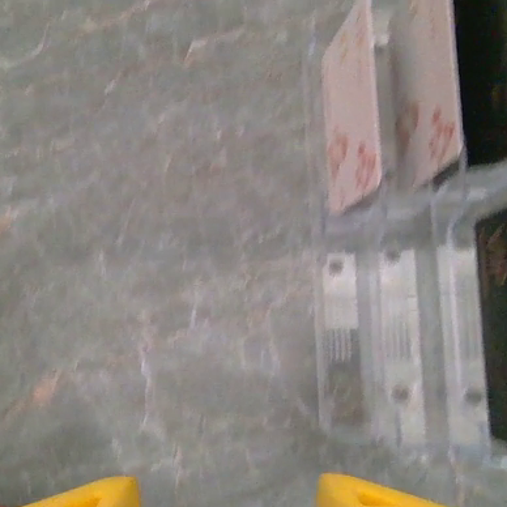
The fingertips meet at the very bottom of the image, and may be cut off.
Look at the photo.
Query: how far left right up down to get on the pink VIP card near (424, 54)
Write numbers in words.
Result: seven centimetres right; seven centimetres up
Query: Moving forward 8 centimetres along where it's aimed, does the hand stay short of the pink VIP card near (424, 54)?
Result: yes
